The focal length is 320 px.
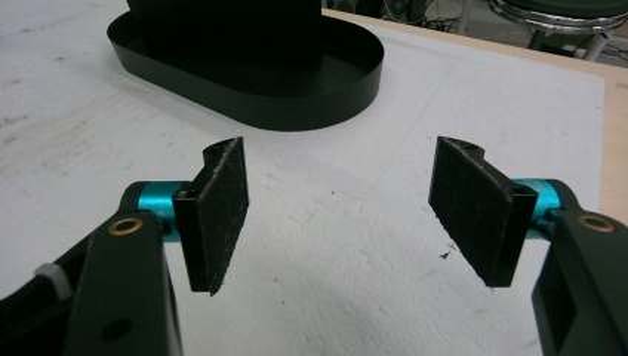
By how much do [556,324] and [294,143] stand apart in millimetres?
191

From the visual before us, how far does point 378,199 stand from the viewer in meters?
0.197

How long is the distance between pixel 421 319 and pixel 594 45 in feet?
5.975

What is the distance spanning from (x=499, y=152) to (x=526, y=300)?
0.110 meters

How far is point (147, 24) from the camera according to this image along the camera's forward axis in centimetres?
31.5

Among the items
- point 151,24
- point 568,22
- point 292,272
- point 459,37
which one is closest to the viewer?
point 292,272

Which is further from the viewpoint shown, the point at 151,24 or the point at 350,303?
the point at 151,24

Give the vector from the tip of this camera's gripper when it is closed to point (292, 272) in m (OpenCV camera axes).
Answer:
(-0.020, 0.042, 0.052)

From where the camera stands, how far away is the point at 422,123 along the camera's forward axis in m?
0.249

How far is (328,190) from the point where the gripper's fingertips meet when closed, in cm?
9.0

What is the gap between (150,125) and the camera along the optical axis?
10.09 inches

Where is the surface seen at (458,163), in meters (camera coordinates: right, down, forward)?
(0.042, -0.004, 0.093)

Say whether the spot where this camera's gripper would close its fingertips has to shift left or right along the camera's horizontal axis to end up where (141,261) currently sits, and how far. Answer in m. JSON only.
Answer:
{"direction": "left", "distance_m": 0.042}

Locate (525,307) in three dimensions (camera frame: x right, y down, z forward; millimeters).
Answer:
(98, 60, 148)

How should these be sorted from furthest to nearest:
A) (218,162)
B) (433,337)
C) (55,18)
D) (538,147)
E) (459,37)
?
(55,18) → (459,37) → (538,147) → (433,337) → (218,162)

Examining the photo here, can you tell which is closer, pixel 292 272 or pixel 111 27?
pixel 292 272

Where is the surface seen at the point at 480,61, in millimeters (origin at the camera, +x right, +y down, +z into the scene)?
(167, -116, 319)

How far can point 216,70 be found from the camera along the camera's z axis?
0.319 m

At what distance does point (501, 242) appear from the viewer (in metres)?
0.075

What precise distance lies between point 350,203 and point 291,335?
0.082m

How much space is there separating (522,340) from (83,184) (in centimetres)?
26.2

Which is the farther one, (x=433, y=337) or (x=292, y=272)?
(x=292, y=272)

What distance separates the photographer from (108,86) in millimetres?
302

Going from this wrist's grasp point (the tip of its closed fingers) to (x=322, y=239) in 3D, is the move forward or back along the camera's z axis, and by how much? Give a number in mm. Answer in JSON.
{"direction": "forward", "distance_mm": 65}

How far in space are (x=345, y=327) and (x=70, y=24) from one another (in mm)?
505

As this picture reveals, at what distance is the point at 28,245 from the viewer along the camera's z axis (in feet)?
0.589

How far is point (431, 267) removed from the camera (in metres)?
0.164
